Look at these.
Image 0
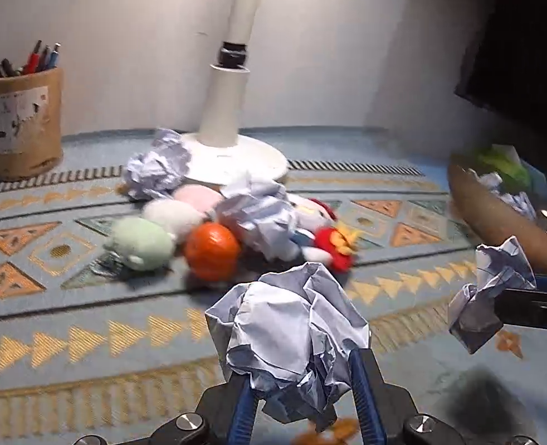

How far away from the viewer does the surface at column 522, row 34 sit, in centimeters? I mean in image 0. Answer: 42.5 centimeters
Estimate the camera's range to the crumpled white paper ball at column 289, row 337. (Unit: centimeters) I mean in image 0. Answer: 10.5 centimeters
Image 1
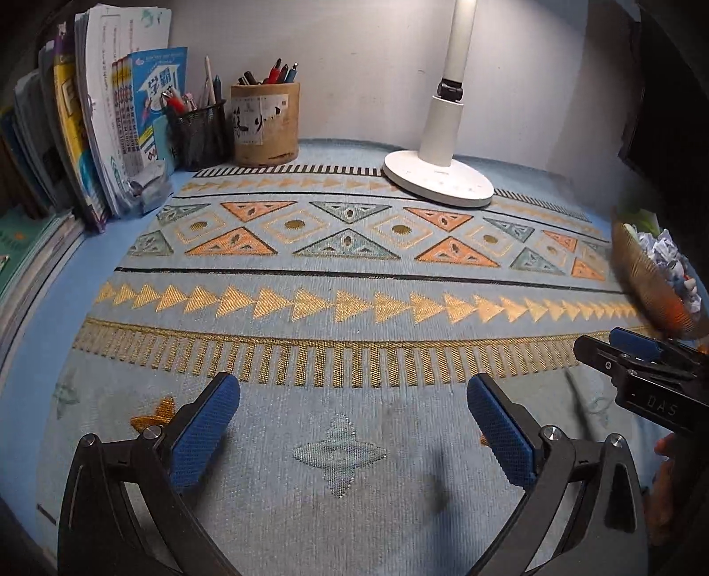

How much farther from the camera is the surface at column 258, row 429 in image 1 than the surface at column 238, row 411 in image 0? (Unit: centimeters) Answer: 4.2 centimeters
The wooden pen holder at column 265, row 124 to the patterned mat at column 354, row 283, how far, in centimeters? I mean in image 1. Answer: 25.5 centimeters
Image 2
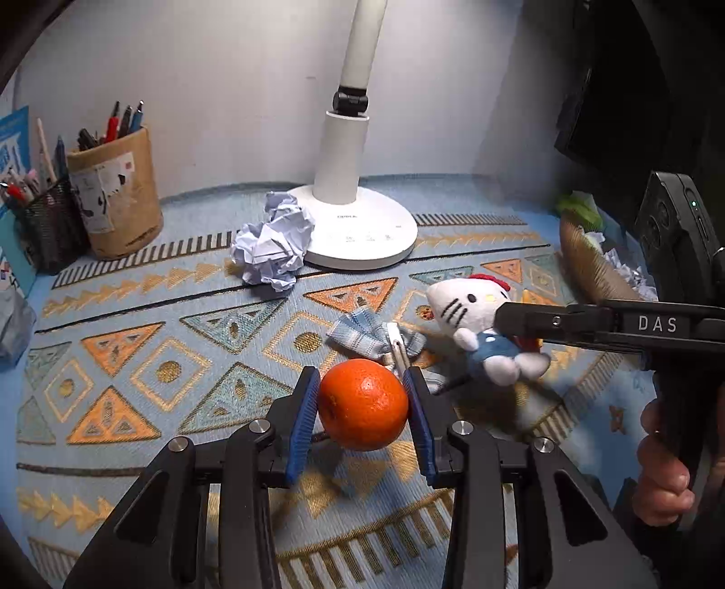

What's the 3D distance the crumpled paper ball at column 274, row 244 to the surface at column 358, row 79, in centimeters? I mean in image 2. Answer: 18.4 centimeters
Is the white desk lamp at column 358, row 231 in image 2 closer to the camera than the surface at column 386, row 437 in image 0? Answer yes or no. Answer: no
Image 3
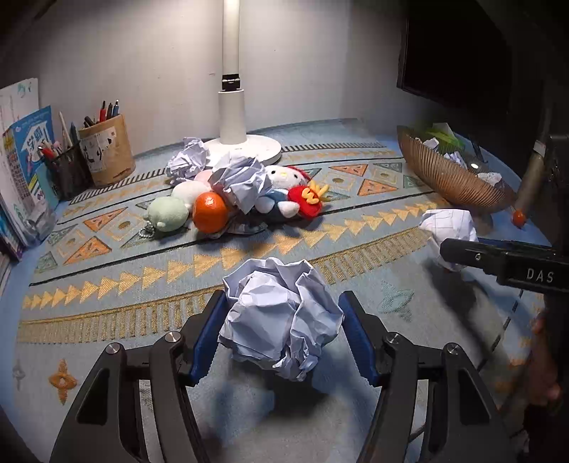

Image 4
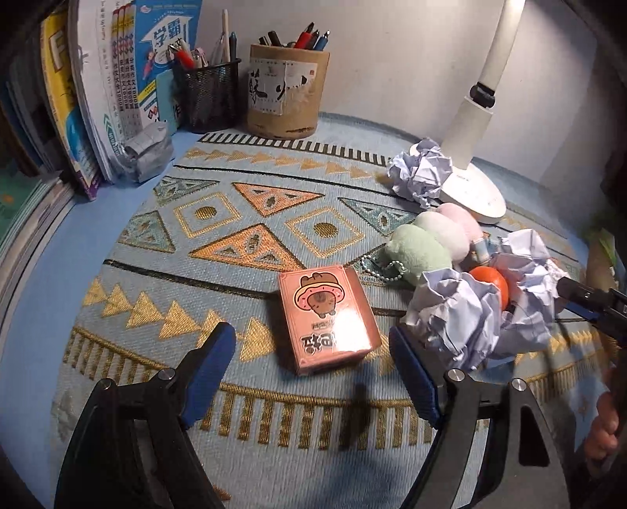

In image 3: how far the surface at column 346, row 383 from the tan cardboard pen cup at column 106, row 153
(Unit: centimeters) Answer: 44.4 centimeters
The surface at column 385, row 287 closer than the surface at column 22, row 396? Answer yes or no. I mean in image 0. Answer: no
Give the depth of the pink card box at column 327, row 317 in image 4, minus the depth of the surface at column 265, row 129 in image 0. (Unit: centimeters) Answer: -39.4 centimeters
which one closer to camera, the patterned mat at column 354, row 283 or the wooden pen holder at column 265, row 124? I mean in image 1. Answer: the patterned mat
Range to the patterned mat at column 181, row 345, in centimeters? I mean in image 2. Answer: 16.4 centimeters
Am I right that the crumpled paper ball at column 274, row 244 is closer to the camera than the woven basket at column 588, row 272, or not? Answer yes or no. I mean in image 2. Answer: yes
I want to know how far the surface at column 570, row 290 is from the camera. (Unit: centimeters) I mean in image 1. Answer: 21.9 centimeters
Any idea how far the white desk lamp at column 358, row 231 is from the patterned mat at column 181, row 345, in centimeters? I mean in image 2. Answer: 18.6 centimeters
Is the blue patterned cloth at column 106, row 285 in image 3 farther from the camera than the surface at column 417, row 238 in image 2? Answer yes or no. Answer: no
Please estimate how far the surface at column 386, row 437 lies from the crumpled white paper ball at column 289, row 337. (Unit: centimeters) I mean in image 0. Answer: 4.6 centimeters
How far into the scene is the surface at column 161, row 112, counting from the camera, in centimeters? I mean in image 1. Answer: 24.8 centimeters
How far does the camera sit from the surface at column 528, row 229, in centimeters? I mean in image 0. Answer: 28.4 centimeters
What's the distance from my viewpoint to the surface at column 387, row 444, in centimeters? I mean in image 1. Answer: 12.3 centimeters
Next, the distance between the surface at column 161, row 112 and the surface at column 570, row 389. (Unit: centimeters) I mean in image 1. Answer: 55.4 centimeters
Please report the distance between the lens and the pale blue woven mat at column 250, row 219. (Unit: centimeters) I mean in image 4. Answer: 18.5 centimeters
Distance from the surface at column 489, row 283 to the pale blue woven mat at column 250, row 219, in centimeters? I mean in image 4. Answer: 17.6 centimeters
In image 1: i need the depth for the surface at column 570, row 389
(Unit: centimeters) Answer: 14.4 centimeters
